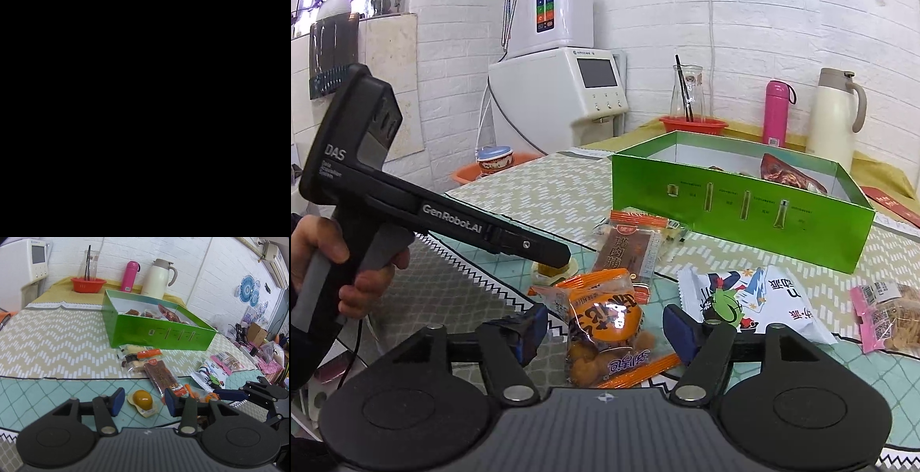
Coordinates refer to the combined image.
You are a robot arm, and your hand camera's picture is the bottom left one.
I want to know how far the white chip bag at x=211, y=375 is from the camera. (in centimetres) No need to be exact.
23 cm
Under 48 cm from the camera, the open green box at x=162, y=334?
Yes
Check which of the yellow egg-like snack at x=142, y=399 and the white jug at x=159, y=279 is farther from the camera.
The white jug
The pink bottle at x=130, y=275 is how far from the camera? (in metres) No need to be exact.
0.62 m
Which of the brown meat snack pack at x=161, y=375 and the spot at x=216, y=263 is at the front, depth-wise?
The brown meat snack pack at x=161, y=375
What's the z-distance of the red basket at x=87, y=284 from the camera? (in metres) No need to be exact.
0.50 m
